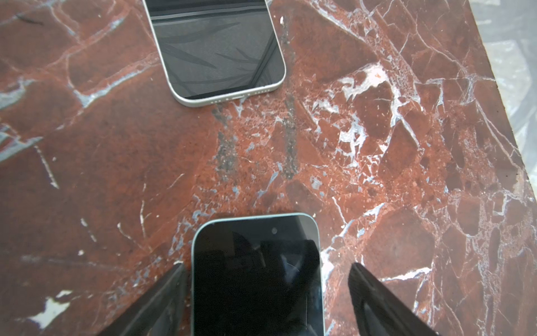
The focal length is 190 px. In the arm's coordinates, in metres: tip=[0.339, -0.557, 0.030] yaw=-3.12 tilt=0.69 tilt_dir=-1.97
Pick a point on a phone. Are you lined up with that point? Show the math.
Phone: pixel (257, 276)
Spot straight below the gripper: (260, 269)
Gap right in the image ≈ -0.002 m
Gap up in the image ≈ -0.003 m
Image right, in the arm's axes = (cos(yaw), sin(yaw)) = (cos(-3.12), sin(-3.12)) = (-1.000, -0.022)
Image up, in the arm's axes = (-sin(yaw), cos(yaw)) = (0.022, -1.000)
Move = gap right × image right + gap up × image up = -0.002 × (-1.000, -0.022) + (-0.003) × (0.022, -1.000) = (0.002, 0.003) m
New position = tip + move = (0.339, -0.557) + (0.002, 0.003) = (0.341, -0.554) m
Distance to move = √(0.002² + 0.003²) = 0.004 m
Lined up (within 0.02 m)? 0.004 < 0.02, so yes
